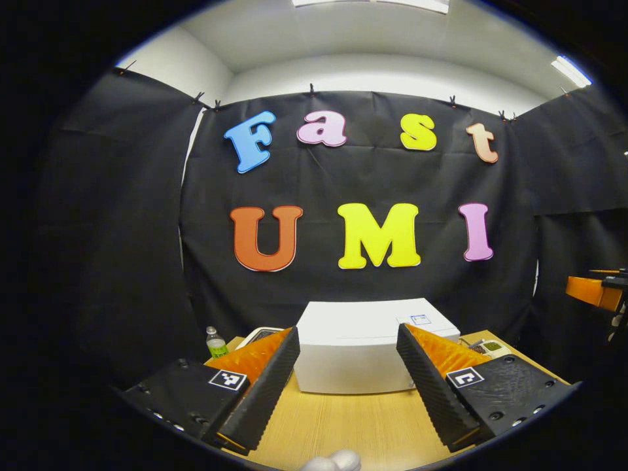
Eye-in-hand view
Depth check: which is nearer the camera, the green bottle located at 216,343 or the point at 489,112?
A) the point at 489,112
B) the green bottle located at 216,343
B) the green bottle located at 216,343
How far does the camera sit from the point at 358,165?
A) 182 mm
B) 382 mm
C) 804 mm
C) 804 mm
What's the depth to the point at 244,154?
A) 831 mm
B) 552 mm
A) 831 mm
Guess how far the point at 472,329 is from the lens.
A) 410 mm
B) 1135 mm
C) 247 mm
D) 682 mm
D) 682 mm
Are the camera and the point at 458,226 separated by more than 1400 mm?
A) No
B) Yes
A) No
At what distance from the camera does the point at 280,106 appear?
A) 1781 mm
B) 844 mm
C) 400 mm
B) 844 mm
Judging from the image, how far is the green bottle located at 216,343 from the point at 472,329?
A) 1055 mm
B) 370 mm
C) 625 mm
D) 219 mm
A) 1055 mm
